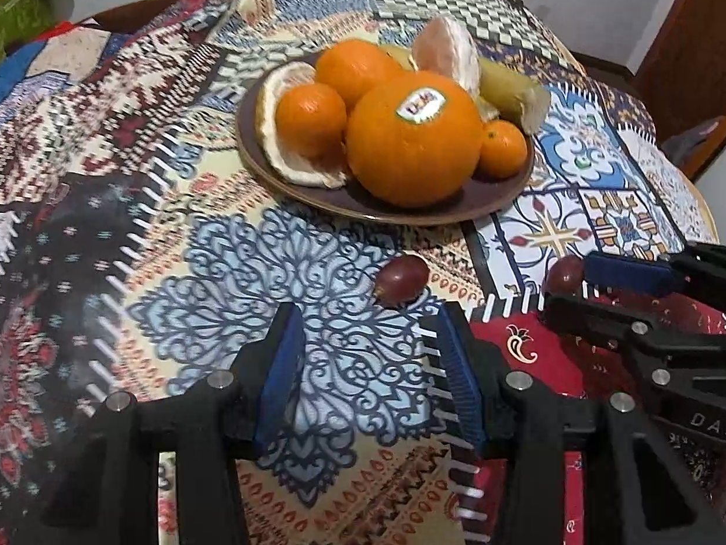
Tell me how wide the large orange seen at column 414, row 129 is. Measure in centimeters. Reply in plain English.

The real width of the large orange seen at column 414, row 129 is roughly 6.3 cm.

Give me the range from the camera to the patchwork cloth seen at column 113, row 248. Measure in centimeters. Reply in plain English.

Along the camera's viewing axis, the patchwork cloth seen at column 113, row 248 is 14.2 cm out.

The brown plate or the large orange seen at column 414, row 129, which one's closer? Reply in plain English.

Of the large orange seen at column 414, row 129 and the brown plate, the one in front from the camera's view is the large orange.

